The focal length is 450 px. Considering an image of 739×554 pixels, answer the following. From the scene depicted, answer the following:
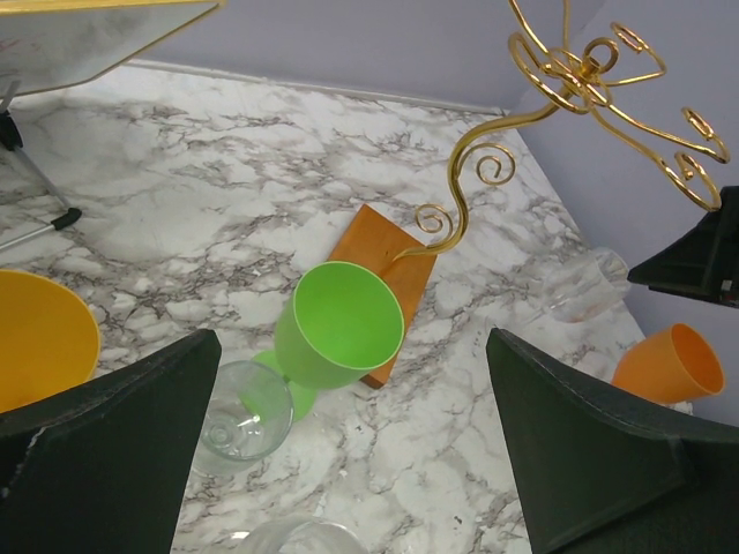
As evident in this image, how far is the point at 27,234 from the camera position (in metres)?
0.40

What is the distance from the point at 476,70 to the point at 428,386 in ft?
2.00

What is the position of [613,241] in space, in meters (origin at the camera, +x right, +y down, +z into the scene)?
(0.448, -0.076, 0.838)

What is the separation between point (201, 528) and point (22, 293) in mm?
225

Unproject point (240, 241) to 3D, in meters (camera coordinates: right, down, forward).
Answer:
(-0.146, -0.045, 0.499)

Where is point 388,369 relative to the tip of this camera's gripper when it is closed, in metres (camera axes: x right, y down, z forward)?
(0.023, 0.074, 0.332)

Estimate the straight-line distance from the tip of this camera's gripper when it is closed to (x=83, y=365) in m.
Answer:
0.18

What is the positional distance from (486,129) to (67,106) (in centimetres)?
44.3

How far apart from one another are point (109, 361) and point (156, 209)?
0.17 metres

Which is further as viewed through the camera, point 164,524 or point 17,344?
point 17,344

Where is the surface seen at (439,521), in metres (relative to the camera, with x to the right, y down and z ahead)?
(0.065, 0.236, 0.445)

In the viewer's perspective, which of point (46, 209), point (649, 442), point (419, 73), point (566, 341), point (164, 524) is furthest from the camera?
point (419, 73)

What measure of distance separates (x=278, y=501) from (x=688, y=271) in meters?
0.43

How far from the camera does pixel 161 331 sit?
41.2 centimetres

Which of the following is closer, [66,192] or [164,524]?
[164,524]

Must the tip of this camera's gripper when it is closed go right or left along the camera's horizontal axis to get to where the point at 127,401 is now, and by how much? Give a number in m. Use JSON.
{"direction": "left", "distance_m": 0.045}

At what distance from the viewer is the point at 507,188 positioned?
81.1 centimetres

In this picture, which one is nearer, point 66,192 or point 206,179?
point 66,192

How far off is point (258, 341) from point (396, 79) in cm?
54.2

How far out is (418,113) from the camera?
799 mm

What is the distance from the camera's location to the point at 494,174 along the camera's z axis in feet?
2.61

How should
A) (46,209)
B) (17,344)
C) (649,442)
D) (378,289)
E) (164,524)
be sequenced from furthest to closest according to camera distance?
(46,209)
(378,289)
(17,344)
(164,524)
(649,442)

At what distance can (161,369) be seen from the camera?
0.11 metres

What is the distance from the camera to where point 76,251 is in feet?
1.35

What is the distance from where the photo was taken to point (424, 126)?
0.79 m

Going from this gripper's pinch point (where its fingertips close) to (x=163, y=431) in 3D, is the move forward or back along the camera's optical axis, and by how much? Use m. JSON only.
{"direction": "back", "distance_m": 0.039}

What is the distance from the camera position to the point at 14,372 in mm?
278
